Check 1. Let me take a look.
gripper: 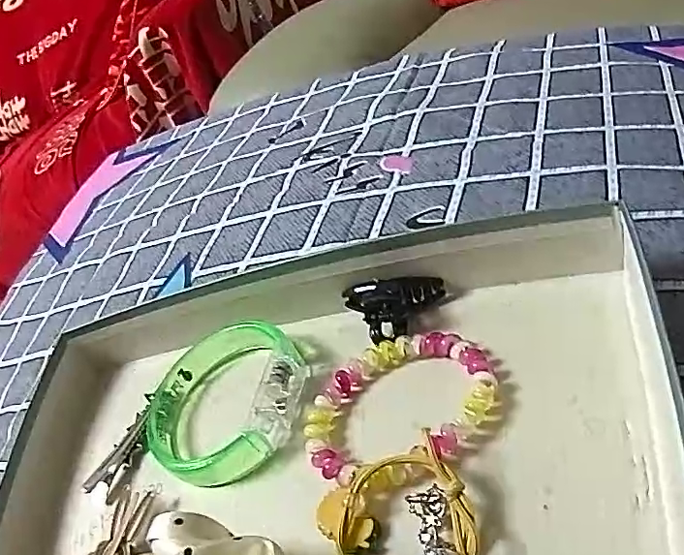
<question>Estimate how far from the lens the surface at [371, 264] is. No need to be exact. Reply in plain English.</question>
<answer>Its depth is about 250 millimetres.</answer>
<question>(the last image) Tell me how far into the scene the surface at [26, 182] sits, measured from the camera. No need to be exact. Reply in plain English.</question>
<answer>Maybe 1247 millimetres.</answer>
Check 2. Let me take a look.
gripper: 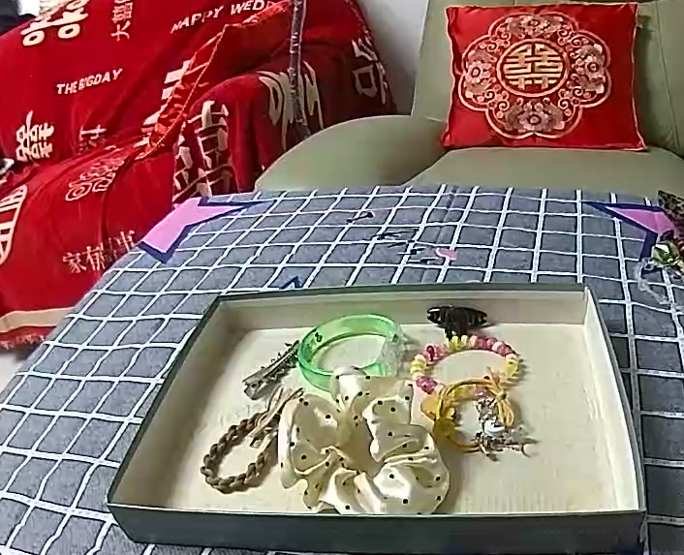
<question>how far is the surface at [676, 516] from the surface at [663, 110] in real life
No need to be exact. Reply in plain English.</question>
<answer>Roughly 1117 millimetres.</answer>
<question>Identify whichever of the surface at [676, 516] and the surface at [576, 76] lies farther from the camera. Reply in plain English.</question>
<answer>The surface at [576, 76] is further.</answer>
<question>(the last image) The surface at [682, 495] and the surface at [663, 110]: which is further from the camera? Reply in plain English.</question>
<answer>The more distant is the surface at [663, 110].</answer>
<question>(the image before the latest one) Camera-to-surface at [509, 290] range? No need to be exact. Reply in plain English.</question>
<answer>239 millimetres from the camera.</answer>
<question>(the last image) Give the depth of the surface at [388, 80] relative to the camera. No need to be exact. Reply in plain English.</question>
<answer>Depth: 1858 millimetres.</answer>
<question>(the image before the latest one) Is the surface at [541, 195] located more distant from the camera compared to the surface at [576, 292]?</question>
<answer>Yep.</answer>
